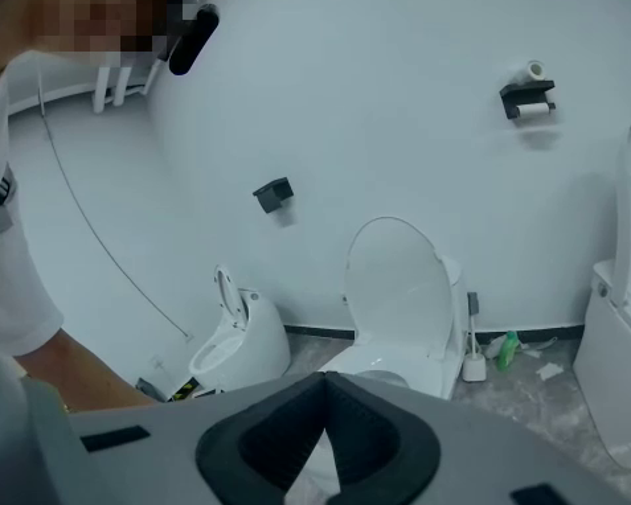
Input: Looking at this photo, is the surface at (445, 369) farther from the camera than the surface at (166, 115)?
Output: no
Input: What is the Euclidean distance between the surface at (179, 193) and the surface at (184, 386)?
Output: Around 5.6 feet, point to point.
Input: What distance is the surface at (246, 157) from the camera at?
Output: 3.6 feet, roughly.
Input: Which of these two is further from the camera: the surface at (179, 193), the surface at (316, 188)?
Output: My answer is the surface at (179, 193).
